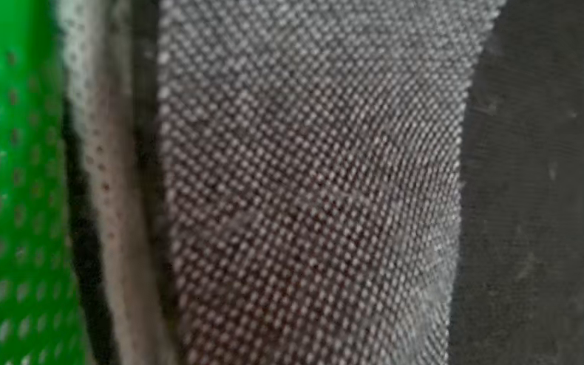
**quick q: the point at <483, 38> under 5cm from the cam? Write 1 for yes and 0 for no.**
0

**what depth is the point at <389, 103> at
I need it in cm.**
9.8cm from the camera.

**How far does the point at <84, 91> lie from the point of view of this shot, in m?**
The depth is 0.092m.

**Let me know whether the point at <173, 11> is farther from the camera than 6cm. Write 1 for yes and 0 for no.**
1

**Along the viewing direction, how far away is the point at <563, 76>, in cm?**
Looks like 12.1cm.

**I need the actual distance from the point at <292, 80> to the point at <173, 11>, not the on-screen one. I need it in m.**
Just about 0.022m.

